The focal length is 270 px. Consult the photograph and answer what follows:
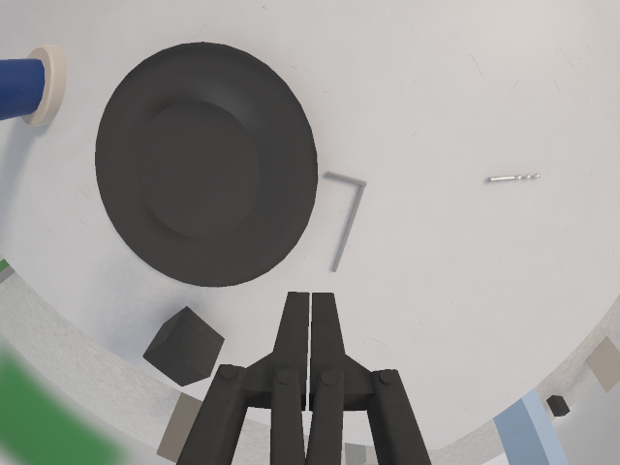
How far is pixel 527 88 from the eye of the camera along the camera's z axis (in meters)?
0.140

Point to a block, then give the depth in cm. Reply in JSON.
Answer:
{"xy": [185, 348], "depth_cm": 21.4}

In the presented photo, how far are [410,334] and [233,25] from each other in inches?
12.42

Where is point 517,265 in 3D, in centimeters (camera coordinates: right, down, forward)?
(20.9, 3.4, 20.8)

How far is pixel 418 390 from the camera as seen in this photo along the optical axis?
29.6cm

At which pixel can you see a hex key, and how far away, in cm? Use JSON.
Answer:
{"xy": [353, 212], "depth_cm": 19.2}

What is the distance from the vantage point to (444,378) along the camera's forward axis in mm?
284

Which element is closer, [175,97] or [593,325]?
[175,97]

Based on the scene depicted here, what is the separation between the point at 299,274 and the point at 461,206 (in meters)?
0.146

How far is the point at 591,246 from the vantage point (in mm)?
192

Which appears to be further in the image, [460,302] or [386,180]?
[460,302]

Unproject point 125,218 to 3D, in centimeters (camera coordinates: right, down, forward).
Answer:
(-16.4, -1.2, 19.6)

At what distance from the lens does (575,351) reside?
1.193 m

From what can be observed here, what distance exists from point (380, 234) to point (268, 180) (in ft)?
0.310

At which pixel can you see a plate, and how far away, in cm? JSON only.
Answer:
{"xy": [206, 165], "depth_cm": 18.2}

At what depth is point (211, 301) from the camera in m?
0.243

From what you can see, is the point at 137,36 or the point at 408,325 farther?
the point at 408,325

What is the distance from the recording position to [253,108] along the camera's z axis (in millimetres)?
159

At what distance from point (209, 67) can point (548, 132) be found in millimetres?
275

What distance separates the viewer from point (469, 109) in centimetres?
15.6
